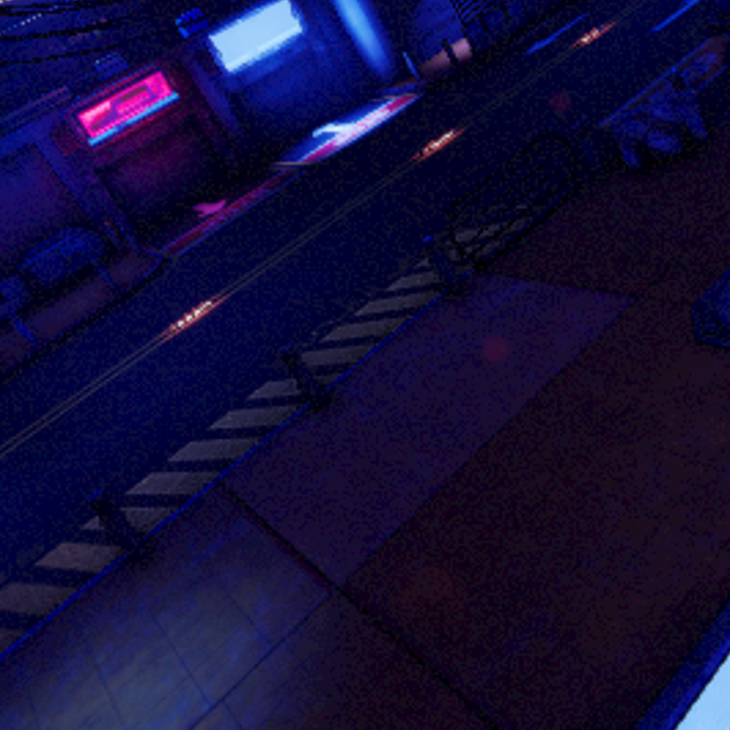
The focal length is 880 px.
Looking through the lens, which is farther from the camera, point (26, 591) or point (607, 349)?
point (26, 591)

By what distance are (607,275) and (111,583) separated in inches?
294

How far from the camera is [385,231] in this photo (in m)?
18.9

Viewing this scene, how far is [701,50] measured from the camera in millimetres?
18137

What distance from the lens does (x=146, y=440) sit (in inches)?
639

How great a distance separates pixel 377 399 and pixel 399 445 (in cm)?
141

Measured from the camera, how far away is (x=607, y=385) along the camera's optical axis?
988 cm

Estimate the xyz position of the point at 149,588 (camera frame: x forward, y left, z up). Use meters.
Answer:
(11.83, 2.41, -2.54)

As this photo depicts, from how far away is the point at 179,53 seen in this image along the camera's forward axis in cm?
3014

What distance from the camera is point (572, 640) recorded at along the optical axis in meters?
7.48

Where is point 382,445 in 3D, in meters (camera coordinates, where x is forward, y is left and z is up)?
(11.52, -0.31, -0.95)

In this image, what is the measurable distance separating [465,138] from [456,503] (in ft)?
46.2

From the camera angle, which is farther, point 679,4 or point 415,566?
point 679,4

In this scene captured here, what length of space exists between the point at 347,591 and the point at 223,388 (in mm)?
7333

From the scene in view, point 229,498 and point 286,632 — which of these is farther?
point 229,498

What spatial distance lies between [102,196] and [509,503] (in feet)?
80.8

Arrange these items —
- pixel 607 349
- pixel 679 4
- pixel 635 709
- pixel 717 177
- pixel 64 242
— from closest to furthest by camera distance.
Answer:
pixel 635 709
pixel 607 349
pixel 717 177
pixel 679 4
pixel 64 242

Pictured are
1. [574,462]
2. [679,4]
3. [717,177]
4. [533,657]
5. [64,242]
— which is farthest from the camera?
[64,242]

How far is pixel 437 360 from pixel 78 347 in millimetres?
13374

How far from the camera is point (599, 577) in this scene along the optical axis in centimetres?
781

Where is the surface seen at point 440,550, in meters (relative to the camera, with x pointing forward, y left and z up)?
(9.31, -0.84, -1.80)

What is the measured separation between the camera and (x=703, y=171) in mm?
12833

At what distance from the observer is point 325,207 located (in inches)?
901
